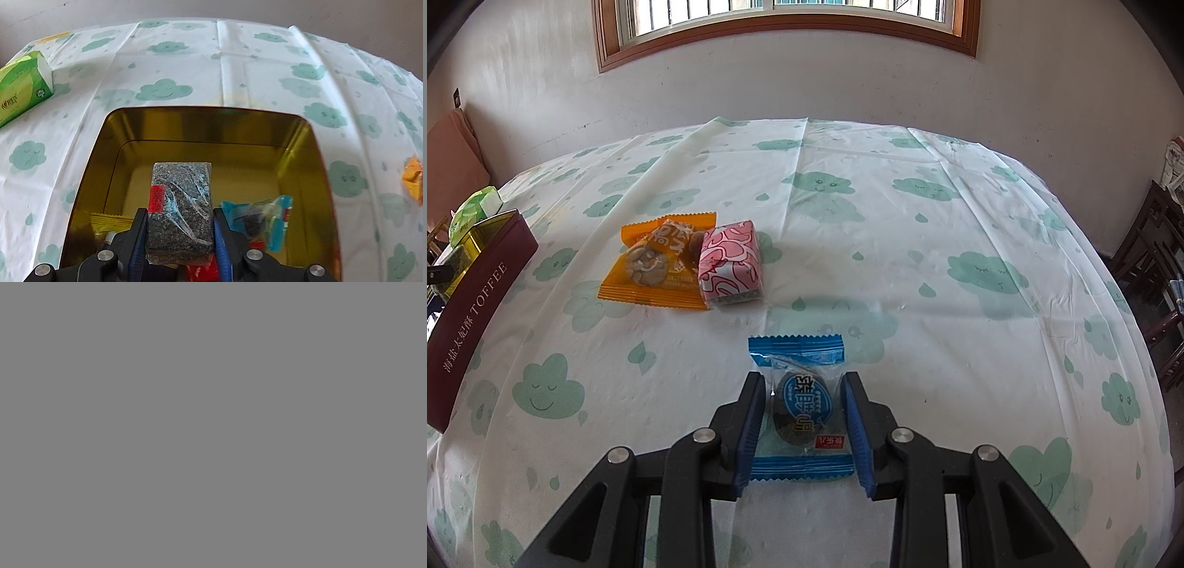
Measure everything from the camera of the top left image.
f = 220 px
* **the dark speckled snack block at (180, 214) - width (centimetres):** 3.4
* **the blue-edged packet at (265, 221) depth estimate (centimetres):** 13.9
